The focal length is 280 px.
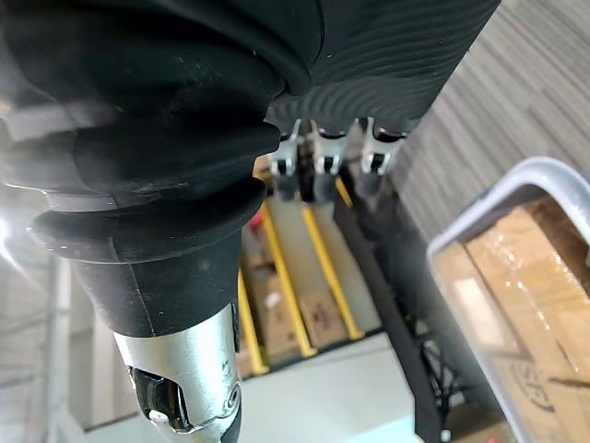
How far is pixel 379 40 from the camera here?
64 millimetres

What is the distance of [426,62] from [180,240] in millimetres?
86

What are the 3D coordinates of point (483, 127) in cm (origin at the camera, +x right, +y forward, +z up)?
(69.1, 97.6, 37.2)

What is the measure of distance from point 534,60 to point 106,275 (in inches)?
42.45

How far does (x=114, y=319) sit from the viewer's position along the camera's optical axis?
0.076 meters

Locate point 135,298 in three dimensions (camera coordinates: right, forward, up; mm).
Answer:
(-39, 72, -17)

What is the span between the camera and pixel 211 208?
0.208 ft

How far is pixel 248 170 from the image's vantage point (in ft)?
0.234

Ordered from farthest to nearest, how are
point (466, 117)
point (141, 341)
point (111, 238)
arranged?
point (466, 117), point (141, 341), point (111, 238)

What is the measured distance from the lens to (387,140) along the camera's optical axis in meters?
0.150

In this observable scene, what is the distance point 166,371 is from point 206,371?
0.042 feet

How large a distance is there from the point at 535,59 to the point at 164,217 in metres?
1.063

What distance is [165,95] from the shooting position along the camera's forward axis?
49 mm

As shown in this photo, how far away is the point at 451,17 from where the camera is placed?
0.236 ft

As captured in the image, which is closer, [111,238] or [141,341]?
[111,238]

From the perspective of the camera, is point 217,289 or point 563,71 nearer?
point 217,289

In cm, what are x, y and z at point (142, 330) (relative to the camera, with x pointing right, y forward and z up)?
(-4.1, 7.9, -2.8)

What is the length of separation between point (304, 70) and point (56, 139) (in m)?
0.053

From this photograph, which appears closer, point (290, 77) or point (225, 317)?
point (290, 77)

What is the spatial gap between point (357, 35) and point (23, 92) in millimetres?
63

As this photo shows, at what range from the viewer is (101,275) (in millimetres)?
65

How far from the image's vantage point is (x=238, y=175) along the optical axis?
6.9 cm

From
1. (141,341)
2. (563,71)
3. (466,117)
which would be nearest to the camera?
(141,341)
